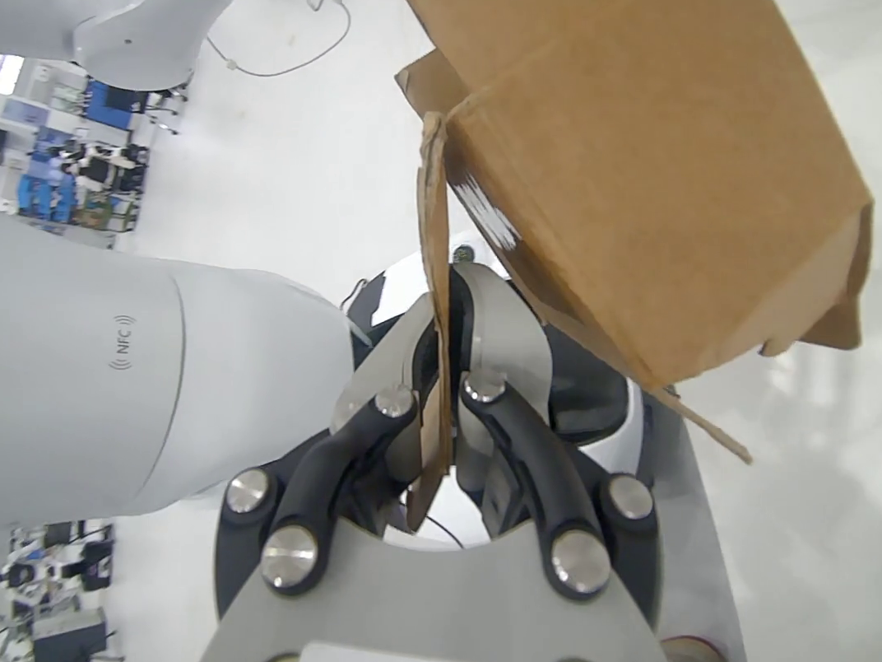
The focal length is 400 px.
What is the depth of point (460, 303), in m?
0.111
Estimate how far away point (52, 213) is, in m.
4.024
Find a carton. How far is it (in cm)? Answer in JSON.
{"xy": [638, 137], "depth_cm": 7.9}
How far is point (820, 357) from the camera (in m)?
0.207
